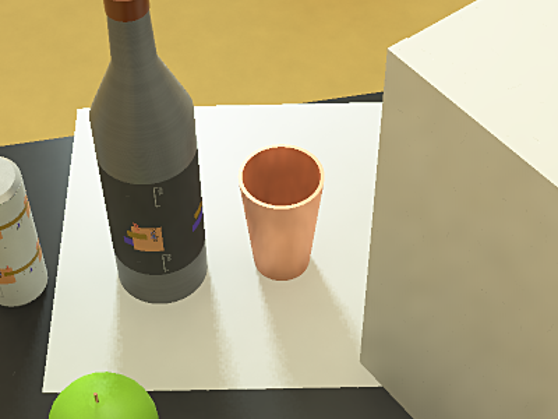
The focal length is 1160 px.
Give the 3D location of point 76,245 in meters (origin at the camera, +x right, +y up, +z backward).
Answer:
(-0.175, -0.031, -0.995)

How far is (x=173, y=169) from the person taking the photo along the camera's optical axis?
0.839 m

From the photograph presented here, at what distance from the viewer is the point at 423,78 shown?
649mm

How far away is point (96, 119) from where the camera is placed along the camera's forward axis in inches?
32.23

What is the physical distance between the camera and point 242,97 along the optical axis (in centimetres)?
222.9

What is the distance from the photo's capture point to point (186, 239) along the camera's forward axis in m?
0.906

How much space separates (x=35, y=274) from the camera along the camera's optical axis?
0.937 metres

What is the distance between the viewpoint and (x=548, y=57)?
0.659m

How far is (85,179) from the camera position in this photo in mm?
1043

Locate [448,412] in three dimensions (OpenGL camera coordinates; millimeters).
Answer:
(121, -145, -831)

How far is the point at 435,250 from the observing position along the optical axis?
0.732m
